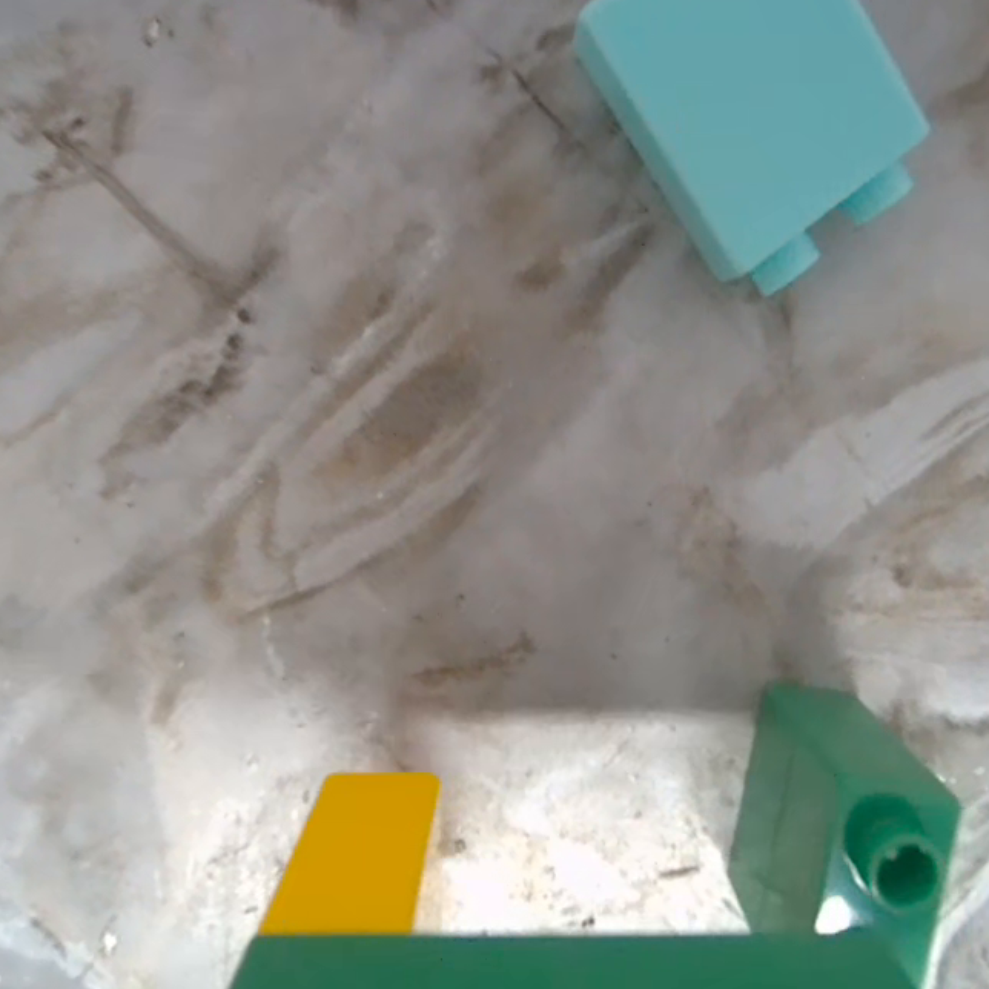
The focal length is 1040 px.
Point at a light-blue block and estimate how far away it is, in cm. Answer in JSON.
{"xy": [740, 63], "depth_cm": 13.5}
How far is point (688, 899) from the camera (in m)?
0.17
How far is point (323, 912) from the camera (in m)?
0.10
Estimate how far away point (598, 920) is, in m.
0.17
